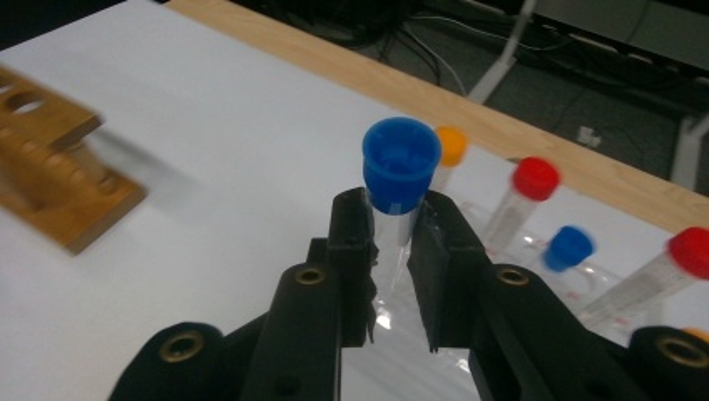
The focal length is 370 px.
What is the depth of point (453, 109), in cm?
43.2
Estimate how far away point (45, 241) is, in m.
0.267
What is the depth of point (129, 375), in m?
0.050
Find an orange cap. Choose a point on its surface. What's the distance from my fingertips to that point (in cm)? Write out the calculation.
Where the fingertips would meet: at (382, 221), depth ≈ 11.2 cm
Orange cap: at (452, 137), depth ≈ 18.9 cm
Forward = object depth − fingertip depth = 18.9 − 11.2 = 7.7 cm
Right of the fingertips ≈ 4.2 cm
Down from the fingertips ≈ -3.9 cm
Distance = √(forward² + right² + down²) = √(7.7² + 4.2² + (-3.9)²) = 9.6 cm
